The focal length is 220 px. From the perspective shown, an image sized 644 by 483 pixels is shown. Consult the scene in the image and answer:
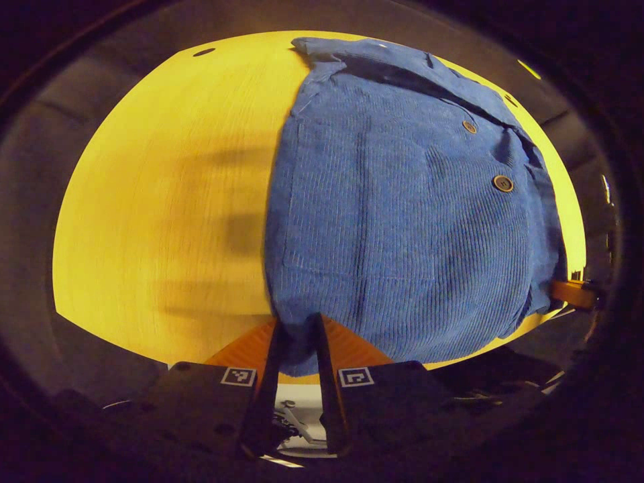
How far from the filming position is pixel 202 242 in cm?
14.0

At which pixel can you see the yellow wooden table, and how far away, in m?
(157, 202), 0.141 m

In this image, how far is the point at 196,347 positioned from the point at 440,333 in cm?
19.5

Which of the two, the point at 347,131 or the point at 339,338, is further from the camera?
the point at 347,131

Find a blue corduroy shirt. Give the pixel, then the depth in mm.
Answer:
(406, 208), 155 mm

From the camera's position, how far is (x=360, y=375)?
0.069 metres

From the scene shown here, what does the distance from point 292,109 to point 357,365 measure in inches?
8.66

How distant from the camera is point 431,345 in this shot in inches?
5.47

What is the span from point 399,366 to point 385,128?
0.652 ft

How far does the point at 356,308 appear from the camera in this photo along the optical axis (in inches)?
5.50

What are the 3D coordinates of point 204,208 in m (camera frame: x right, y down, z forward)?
(-0.088, -0.029, 0.143)

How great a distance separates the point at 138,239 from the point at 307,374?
191 millimetres

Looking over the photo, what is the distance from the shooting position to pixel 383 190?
0.154 m

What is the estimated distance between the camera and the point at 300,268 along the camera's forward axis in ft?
0.464

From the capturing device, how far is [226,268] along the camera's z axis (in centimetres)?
13.9

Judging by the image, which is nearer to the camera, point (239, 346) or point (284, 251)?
point (239, 346)

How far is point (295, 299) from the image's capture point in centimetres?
13.9

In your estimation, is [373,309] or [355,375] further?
[373,309]

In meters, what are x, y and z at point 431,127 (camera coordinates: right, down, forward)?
(0.115, -0.130, 0.168)
